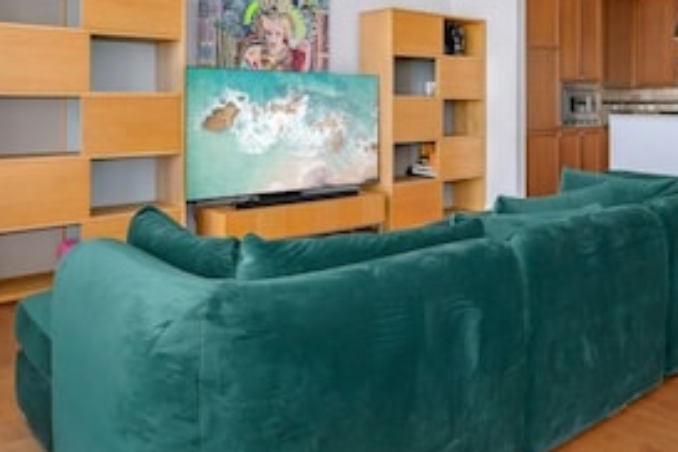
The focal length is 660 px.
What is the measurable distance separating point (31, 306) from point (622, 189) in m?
2.23

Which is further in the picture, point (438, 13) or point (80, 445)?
point (438, 13)

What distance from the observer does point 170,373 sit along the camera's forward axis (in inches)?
59.0

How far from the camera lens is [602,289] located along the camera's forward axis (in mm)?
2207

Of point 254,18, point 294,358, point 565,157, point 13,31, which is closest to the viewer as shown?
point 294,358

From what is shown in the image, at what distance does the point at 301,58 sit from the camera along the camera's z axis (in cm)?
542

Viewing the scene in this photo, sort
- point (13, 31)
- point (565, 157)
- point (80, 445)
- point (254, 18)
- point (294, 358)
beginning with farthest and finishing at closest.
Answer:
point (565, 157), point (254, 18), point (13, 31), point (80, 445), point (294, 358)

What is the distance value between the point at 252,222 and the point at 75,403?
300 cm

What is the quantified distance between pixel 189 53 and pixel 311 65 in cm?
96

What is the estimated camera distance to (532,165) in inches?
236

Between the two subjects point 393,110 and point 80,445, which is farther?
point 393,110

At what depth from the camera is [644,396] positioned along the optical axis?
251 cm

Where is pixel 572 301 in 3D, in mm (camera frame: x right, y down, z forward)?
(765, 246, 2114)

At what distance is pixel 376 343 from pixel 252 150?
11.5ft

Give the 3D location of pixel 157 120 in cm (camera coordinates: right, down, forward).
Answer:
(-112, -72, 457)

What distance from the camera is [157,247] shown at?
6.65 feet

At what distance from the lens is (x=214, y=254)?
181cm

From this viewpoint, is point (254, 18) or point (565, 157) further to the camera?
point (565, 157)

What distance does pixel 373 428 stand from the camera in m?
1.65

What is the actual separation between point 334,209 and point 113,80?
1.78 metres

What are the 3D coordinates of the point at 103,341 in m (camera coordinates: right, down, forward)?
(-0.50, 0.24, 1.71)

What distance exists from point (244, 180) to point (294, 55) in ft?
3.74

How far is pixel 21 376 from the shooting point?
2.62m
